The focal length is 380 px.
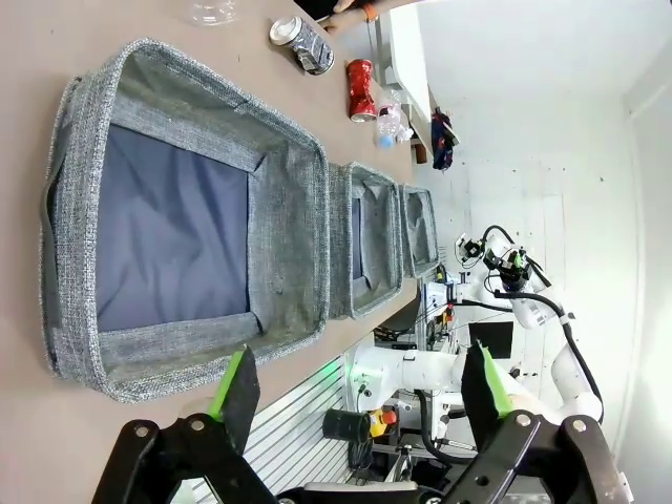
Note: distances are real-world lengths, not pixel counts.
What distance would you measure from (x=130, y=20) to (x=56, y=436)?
0.353 metres

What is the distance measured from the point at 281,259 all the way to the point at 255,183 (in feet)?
0.315

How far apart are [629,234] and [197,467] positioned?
386.7cm

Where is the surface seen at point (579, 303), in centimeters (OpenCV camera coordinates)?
(225.3, 44.2, 306.5)

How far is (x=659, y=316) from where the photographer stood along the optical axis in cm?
230.6

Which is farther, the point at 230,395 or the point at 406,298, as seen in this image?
the point at 406,298

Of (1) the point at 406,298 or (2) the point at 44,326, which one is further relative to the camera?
(1) the point at 406,298

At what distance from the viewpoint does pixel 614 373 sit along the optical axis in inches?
111.79

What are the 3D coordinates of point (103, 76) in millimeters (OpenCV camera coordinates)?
(-139, -107, 176)

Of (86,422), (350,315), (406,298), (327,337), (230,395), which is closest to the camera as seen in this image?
(230,395)

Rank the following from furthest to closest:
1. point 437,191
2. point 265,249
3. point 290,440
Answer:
point 437,191
point 290,440
point 265,249

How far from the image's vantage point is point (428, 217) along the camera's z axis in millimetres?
1066

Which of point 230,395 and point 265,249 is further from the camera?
point 265,249

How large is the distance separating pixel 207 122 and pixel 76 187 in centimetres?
17.7

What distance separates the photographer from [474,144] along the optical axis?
3.570 meters

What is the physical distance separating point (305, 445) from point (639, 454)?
3214 mm

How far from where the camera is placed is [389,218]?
2.466 ft

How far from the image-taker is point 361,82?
709mm

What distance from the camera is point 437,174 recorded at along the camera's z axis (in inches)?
148.26

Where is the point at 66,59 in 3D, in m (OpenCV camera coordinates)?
(-0.211, -0.153, 0.210)

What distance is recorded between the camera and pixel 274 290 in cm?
44.7

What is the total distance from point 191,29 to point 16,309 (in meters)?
0.320

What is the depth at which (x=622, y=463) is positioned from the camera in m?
2.477
